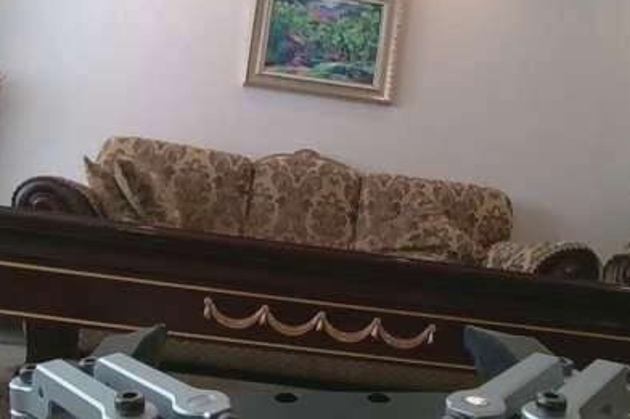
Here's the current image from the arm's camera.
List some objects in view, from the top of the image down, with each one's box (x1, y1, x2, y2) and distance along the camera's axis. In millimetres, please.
- floral cushion: [92, 136, 252, 234]; 2547 mm
- floral patterned sofa: [13, 136, 599, 279]; 3049 mm
- floral cushion: [244, 149, 360, 249]; 3049 mm
- floral cushion: [354, 173, 511, 265]; 3033 mm
- floral cushion: [373, 209, 474, 262]; 2855 mm

